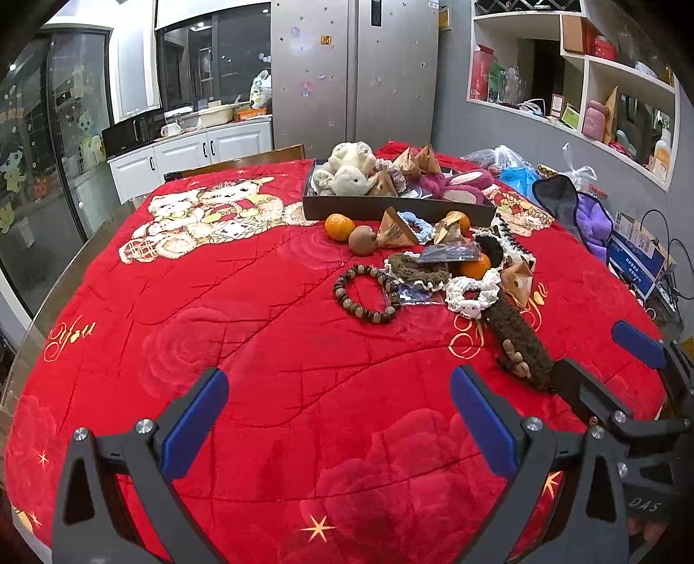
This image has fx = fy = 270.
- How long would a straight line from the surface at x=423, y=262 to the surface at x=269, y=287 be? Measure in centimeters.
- 16.9 cm.
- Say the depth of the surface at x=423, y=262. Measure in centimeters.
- 28.4 cm.
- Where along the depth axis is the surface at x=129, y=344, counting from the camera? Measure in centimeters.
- 20.5 cm.
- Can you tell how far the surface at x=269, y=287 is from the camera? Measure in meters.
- 0.275 m.
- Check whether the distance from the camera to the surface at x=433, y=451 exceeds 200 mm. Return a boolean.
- False
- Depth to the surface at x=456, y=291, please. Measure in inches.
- 9.9 in.
